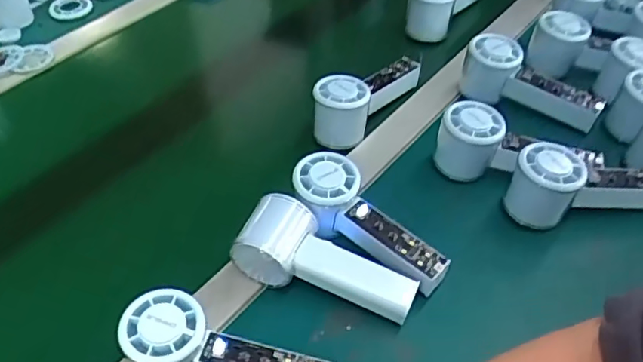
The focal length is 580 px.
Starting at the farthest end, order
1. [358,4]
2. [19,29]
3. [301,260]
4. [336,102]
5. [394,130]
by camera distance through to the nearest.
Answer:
[358,4]
[19,29]
[394,130]
[336,102]
[301,260]

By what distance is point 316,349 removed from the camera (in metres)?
0.46

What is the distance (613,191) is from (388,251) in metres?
0.21

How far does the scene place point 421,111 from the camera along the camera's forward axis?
0.68 m

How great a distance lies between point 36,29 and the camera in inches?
31.21

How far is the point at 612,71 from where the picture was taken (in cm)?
63.4

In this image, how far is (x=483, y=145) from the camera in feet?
1.77

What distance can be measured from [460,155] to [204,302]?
0.890 feet

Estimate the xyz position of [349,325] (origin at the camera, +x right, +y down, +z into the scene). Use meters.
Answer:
(0.023, 0.117, 0.470)

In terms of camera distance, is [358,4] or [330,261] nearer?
[330,261]

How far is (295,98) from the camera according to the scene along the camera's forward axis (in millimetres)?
1042

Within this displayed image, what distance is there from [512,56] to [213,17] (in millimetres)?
753

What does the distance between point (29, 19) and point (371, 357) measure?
0.66 m

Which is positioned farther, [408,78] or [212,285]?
[408,78]

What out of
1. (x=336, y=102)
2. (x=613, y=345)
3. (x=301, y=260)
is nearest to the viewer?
(x=613, y=345)

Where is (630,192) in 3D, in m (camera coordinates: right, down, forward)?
(0.276, 0.010, 0.520)

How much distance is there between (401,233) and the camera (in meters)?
0.49

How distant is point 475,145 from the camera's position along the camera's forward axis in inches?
21.10

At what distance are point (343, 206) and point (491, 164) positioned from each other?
0.555ft

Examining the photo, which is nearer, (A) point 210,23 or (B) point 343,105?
(B) point 343,105

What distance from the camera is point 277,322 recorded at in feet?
1.56

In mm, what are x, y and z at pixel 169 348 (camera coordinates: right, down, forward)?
(-103, 113, 393)

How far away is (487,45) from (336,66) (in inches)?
17.99
